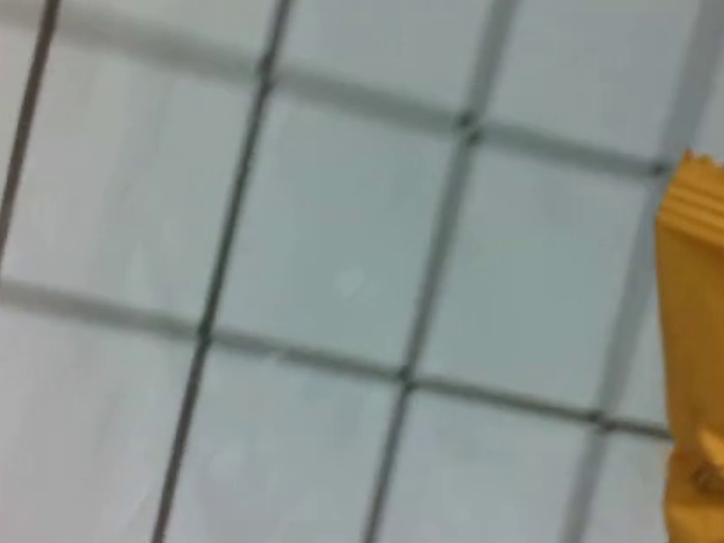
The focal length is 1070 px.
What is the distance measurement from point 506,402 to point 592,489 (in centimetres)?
2.6

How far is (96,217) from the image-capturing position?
0.706 feet

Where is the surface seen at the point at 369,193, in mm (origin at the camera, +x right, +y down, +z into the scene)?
(1, -16, 219)

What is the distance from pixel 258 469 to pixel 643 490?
81mm

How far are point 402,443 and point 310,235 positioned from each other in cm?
4.7

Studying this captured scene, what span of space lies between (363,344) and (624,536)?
0.069 meters

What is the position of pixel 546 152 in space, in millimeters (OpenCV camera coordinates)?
(38, -25, 220)

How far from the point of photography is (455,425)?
0.724 feet

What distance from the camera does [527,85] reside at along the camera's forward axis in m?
0.220

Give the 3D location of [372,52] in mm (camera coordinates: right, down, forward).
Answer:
(2, -44, 218)

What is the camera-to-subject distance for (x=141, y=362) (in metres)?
0.217

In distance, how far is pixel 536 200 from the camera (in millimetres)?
221

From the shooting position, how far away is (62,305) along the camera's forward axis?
0.708 feet

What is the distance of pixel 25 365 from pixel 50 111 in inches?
1.99

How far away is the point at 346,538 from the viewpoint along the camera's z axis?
220 millimetres

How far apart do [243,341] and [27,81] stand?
0.066 meters

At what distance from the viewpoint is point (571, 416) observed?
222 mm

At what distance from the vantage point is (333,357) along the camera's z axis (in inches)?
8.64
